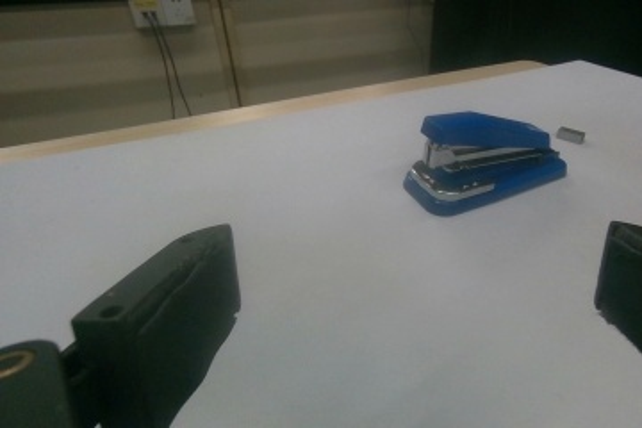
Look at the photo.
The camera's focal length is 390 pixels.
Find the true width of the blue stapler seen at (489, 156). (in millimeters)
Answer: About 66 millimeters.
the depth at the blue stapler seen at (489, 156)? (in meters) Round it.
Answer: About 0.29 meters.
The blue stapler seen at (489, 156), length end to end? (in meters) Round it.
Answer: About 0.11 meters.
